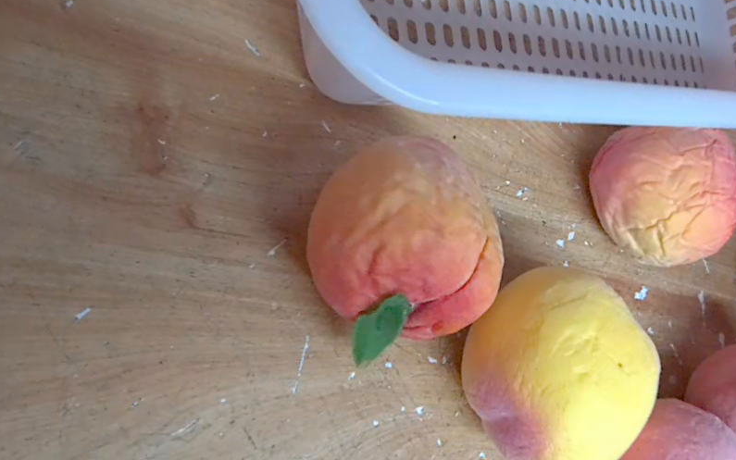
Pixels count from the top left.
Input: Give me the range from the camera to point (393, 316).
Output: I'd estimate 0.217 m.
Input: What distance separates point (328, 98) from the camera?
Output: The camera is 0.271 m from point (328, 98).
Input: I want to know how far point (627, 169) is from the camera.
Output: 0.280 m.
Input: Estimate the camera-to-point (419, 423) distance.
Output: The depth is 0.261 m.
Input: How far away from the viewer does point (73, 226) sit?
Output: It's 0.226 m away.
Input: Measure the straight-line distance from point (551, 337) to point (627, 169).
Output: ~0.105 m
